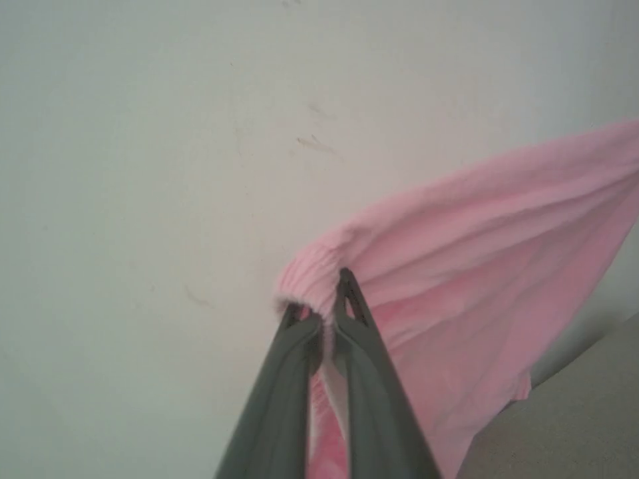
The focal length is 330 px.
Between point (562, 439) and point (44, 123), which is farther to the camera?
point (562, 439)

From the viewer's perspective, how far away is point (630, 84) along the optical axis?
372 millimetres

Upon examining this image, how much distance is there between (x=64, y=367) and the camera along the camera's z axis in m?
0.233

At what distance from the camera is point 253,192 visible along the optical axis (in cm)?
24.7

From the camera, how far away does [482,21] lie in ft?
0.905

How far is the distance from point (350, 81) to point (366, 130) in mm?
38

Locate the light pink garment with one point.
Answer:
(479,252)

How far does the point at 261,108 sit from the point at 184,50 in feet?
0.182

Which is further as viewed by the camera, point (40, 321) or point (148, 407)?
point (148, 407)

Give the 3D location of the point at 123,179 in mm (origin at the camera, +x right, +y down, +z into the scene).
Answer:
(-125, -38, 215)

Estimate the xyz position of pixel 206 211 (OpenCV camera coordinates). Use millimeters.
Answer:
(-81, -19, 239)

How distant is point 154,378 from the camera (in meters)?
0.260

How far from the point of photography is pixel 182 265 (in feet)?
0.798

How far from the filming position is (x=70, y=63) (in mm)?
189

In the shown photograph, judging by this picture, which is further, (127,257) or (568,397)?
(568,397)

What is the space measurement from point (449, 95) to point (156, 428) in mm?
385

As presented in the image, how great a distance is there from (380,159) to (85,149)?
207 millimetres

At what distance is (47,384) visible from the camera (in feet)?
0.760
